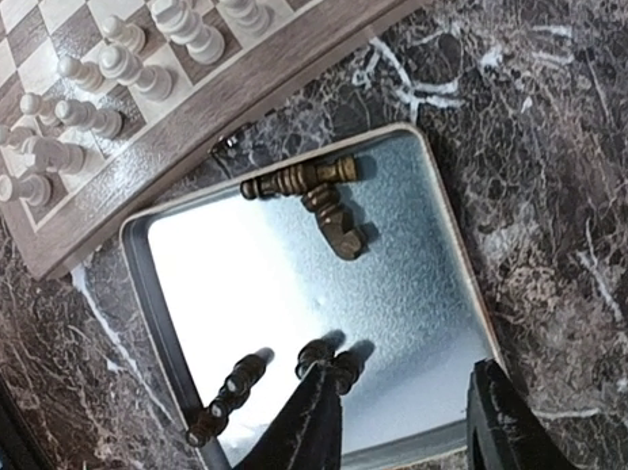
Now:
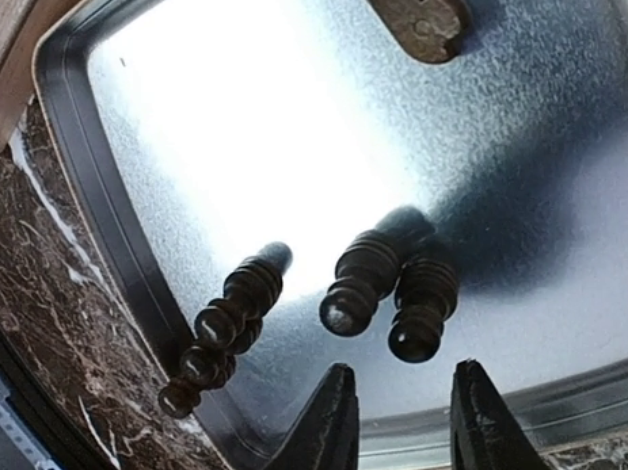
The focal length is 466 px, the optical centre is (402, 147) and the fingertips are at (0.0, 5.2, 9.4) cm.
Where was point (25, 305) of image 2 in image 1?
[53, 388]
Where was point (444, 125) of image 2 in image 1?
[352, 287]
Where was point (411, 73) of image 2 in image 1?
[337, 263]
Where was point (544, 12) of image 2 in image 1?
[399, 237]
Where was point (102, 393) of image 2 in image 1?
[109, 457]
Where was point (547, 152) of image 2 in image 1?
[401, 301]
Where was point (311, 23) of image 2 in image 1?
[289, 236]
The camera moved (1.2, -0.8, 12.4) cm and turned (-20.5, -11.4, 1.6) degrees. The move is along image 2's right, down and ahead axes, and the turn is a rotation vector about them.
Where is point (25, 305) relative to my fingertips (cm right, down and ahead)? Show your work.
Match in image 1: (53, 388)
Lens distortion: significant, but it mostly cancels in the depth
Corrected for the turn = (53, 388) rotated by (20.5, 11.4, -1.6) degrees = (210, 195)
Shift in x = 210 − 25 = 185 px
Pixels from centre = 210 − 402 = -192 px
Depth = (focal length × move right − pixels from centre × move ahead) ÷ shift = (466 × 1.2 − (-192) × 12.4) ÷ 185 = (559.2 − (-2380.8)) ÷ 185 = 2940 ÷ 185 = 15.9 cm
Right of the camera ≈ -17.7 cm
Down from the camera ≈ 7.4 cm
Offset = (right, down, depth) − fingertips = (-17.7, 7.4, 15.9) − (0.0, 5.2, 9.4) = (-17.7, 2.2, 6.5) cm
Between the fingers? no
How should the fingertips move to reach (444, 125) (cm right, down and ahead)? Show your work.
Match in image 1: (352, 287)
Lens distortion: small
Corrected for the turn = (352, 287) rotated by (20.5, 11.4, -1.6) degrees = (448, 116)
Shift in y = 116 − 125 = -9 px, too small to triangulate
Depth by eye ≈ 10.9 cm
Right of the camera = (x − centre x) × depth ÷ focal length = (444 − 402) × 10.9 ÷ 466 = 1.0 cm
Down from the camera = (y − centre y) × depth ÷ focal length = (125 − 147) × 10.9 ÷ 466 = -0.5 cm
Offset = (right, down, depth) − fingertips = (1.0, -0.5, 10.9) − (0.0, 5.2, 9.4) = (1.0, -5.7, 1.5) cm
Between the fingers? no
